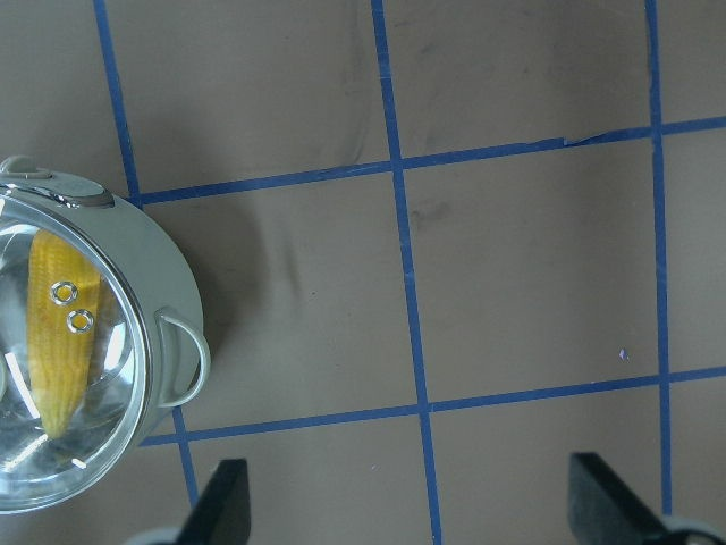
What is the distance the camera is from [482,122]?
473 millimetres

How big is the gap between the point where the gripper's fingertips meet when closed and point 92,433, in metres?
0.342

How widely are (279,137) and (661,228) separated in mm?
365

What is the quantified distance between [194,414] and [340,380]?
150 mm

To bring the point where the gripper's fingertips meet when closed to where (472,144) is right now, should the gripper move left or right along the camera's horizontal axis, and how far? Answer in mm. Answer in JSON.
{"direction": "right", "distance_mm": 82}

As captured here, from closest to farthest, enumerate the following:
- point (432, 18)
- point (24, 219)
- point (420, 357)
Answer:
point (24, 219) < point (432, 18) < point (420, 357)

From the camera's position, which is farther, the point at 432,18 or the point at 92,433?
the point at 432,18

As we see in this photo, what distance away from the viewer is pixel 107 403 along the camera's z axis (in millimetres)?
420

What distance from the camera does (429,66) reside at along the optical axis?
1.526 feet

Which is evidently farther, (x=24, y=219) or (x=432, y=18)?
(x=432, y=18)

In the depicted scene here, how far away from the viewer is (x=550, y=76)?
0.467 m

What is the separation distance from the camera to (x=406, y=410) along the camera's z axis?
520 millimetres

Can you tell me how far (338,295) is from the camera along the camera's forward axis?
0.501m

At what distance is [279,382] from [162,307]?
160 mm

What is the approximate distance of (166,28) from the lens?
45.8 centimetres

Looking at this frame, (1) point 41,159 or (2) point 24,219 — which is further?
(1) point 41,159

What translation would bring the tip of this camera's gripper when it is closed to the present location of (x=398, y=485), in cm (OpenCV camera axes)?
(1.8, 16.1, 37.5)

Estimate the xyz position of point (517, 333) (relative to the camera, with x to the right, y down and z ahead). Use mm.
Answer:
(143, 62, 507)

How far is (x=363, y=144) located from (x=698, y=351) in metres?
0.381

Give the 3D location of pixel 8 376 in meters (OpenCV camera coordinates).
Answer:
(-0.309, 0.092, 0.445)

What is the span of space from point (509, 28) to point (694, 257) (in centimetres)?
27.4

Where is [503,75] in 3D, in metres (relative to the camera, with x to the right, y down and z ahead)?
(0.119, -0.172, 0.467)

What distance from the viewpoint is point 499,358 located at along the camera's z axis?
511mm

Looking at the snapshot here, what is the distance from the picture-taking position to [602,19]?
1.501 ft

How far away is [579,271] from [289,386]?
0.984 ft

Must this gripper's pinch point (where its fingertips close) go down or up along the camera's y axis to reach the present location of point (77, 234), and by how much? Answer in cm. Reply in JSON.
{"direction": "up", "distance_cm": 8.4}

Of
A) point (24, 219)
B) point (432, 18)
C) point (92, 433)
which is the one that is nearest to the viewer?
point (24, 219)
